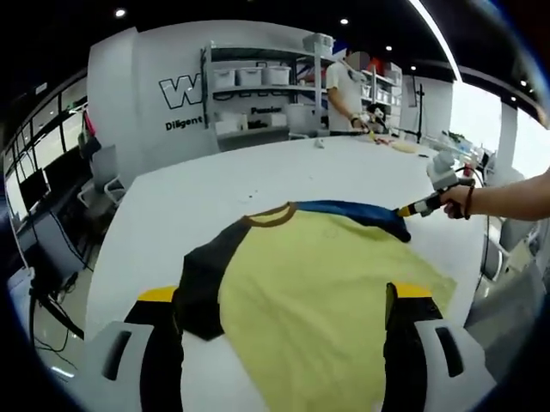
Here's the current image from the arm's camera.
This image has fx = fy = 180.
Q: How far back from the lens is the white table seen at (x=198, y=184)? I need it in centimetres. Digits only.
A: 61.5
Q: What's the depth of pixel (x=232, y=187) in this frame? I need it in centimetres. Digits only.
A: 57.3
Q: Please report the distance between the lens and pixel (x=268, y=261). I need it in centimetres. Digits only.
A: 30.6
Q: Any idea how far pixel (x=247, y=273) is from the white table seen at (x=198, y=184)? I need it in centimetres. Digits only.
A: 45.4
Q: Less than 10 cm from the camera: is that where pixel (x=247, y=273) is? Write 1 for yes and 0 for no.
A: 0
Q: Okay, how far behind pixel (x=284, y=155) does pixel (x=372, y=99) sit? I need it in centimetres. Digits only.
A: 189.2
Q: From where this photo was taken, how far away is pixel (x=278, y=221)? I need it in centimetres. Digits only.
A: 40.6
